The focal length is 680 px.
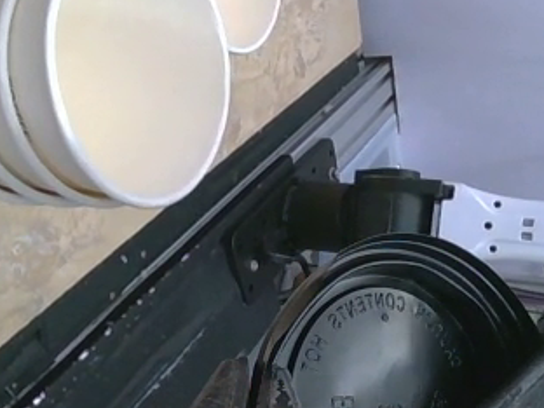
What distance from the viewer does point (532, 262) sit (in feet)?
1.655

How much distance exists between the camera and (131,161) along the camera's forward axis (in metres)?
0.238

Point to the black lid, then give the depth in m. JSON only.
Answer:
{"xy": [396, 356], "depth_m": 0.171}

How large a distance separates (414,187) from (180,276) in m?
0.194

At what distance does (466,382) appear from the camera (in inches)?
6.96

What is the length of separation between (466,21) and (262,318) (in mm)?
411

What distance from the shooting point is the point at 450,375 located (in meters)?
0.176

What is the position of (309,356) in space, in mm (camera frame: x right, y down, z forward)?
(9, 36, 156)

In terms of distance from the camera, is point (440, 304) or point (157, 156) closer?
point (440, 304)

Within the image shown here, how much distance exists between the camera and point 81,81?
0.251m

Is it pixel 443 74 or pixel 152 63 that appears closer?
pixel 152 63

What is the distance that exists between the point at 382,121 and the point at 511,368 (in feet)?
2.207

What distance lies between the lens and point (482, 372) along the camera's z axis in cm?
17.8

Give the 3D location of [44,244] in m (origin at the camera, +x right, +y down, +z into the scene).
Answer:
(-0.131, 0.024, 0.394)

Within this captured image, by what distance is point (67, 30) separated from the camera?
0.244 metres

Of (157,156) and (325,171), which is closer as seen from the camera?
(157,156)

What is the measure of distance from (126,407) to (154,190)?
27.2 cm

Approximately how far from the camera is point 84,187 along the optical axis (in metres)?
0.212
